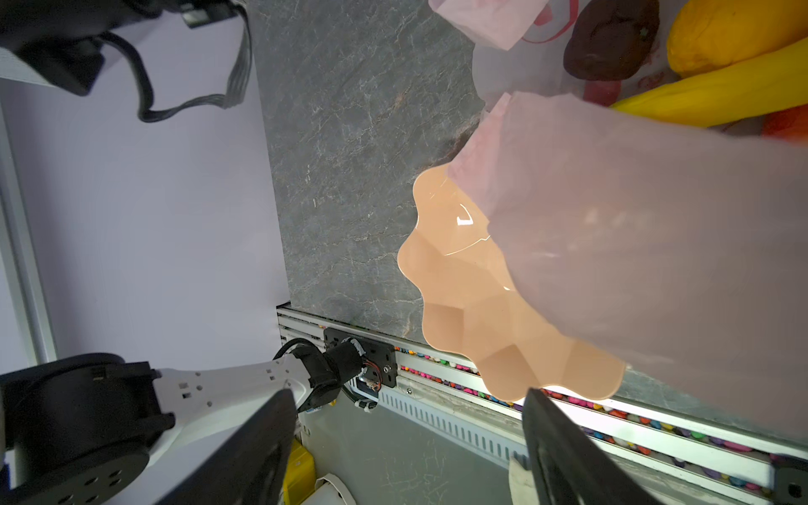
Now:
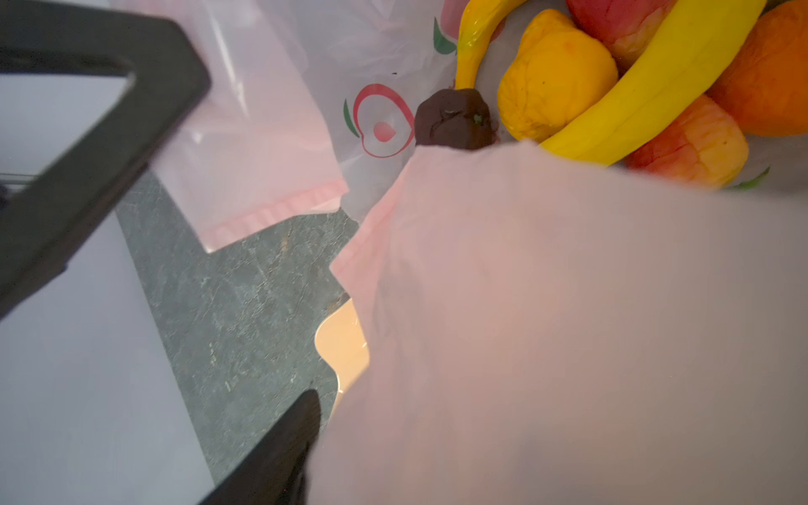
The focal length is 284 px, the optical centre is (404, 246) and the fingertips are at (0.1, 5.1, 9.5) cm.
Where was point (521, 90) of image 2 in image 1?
[706, 15]
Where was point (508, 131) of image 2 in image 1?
[666, 55]
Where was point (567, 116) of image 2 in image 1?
[735, 57]
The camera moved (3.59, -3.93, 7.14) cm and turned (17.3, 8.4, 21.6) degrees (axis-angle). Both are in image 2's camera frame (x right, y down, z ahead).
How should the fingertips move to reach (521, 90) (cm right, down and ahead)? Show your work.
Same point in image 1: (706, 15)
Lens distortion: small
Corrected for the turn = (706, 15) rotated by (-17.3, -8.4, -21.6) degrees = (525, 87)
Disparity in x = 525 - 521 = 4 px, too small to triangulate
Depth ≈ 16.9 cm
Right of the camera ≈ 6.9 cm
Down from the camera ≈ -8.7 cm
From the fingertips = (right, down, depth) - fingertips = (6.9, -8.7, 16.9) - (0.1, 5.1, 9.5) = (6.8, -13.8, 7.4) cm
Between the fingers? no
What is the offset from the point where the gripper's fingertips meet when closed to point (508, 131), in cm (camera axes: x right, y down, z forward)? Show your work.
Same point in image 1: (666, 55)
Lens distortion: small, but non-square pixels can throw off triangulation
Depth ≈ 19.9 cm
Right of the camera ≈ 7.2 cm
Down from the camera ≈ -7.6 cm
From the fingertips = (right, down, depth) - fingertips = (7.2, -7.6, 19.9) - (0.1, 5.1, 9.5) = (7.1, -12.7, 10.4) cm
Between the fingers? no
